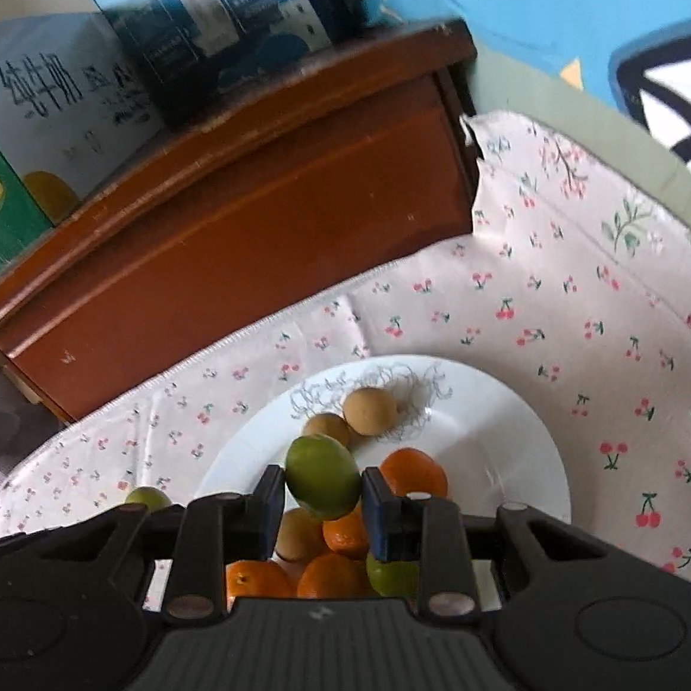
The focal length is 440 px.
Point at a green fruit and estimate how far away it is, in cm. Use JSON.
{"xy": [324, 481], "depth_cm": 13.6}
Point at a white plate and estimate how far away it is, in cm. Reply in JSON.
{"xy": [496, 451], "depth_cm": 20.2}
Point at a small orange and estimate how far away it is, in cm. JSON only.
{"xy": [410, 470], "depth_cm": 18.9}
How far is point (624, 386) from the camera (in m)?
0.194
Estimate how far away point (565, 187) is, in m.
0.197
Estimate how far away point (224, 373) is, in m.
0.349
